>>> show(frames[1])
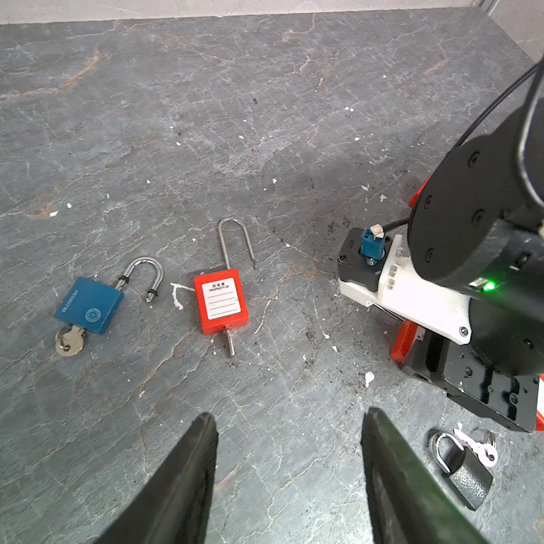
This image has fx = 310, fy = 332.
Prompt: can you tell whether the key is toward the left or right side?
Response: Right

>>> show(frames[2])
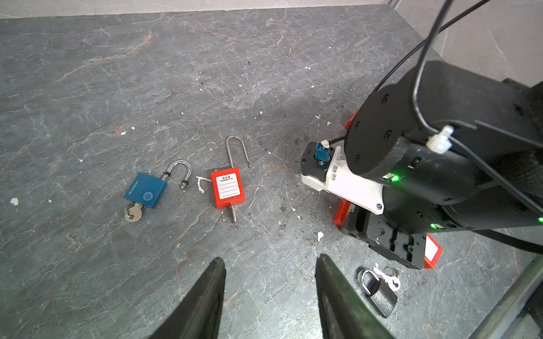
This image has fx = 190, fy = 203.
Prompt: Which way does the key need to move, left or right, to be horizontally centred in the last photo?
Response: Left

